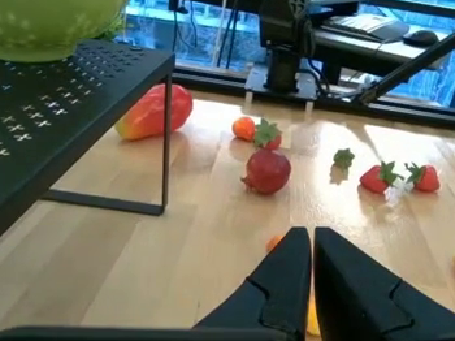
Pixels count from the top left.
For alignment with the green bowl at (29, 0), the direction of travel is left.
To center on the red strawberry at (423, 178), the arm must translate right.
Measured sideways from the fingers, the position of the red fruit at (269, 167) is 1.0 centimeters to the left.
In the pointing direction, the distance still to close between the jaws and the red strawberry at (423, 178) is 38.8 centimeters.
In the gripper's camera frame, the direction toward the green bowl is up.
